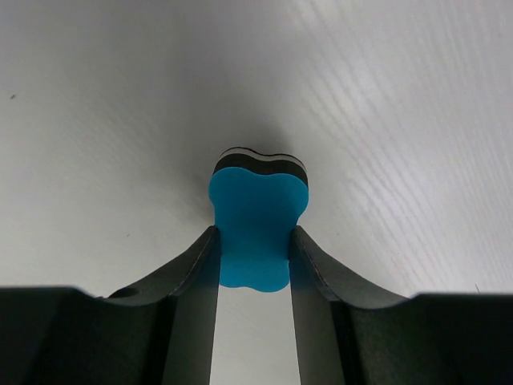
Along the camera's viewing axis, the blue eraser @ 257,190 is 132 mm out.
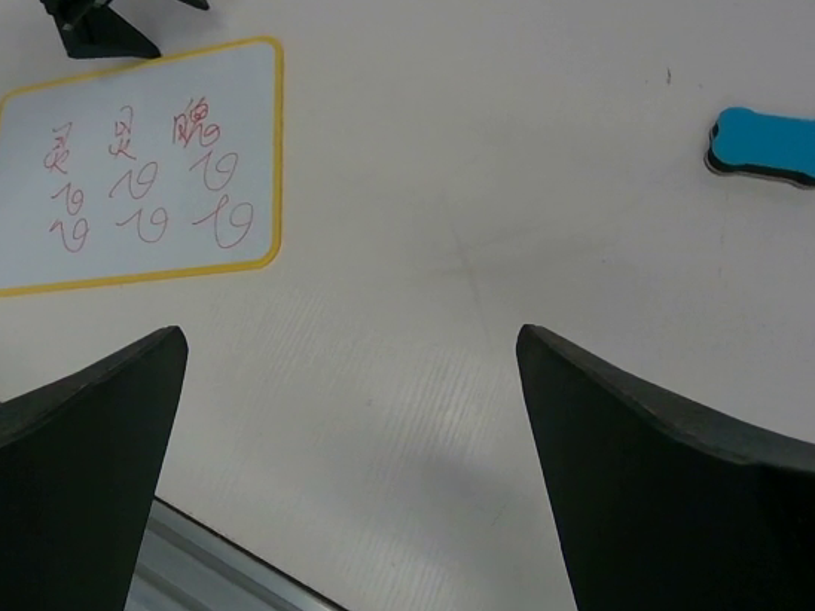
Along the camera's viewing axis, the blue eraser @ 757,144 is 360 mm out.
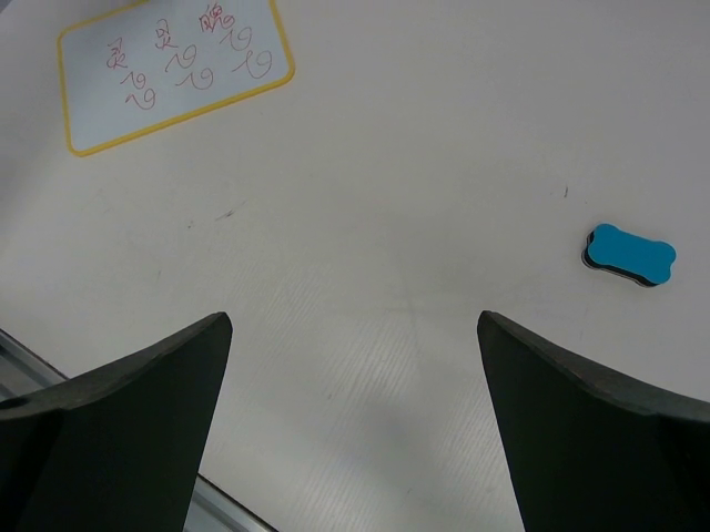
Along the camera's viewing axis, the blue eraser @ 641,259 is 388 mm out.
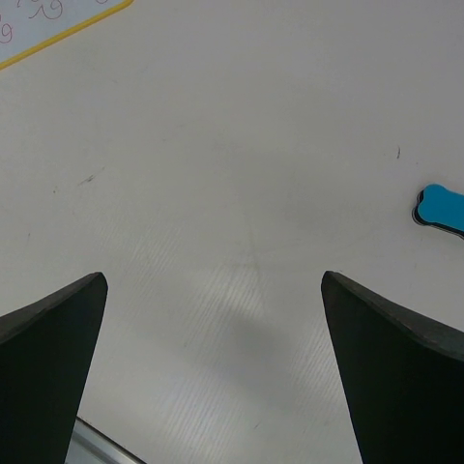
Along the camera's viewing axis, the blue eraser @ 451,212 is 373 mm out.
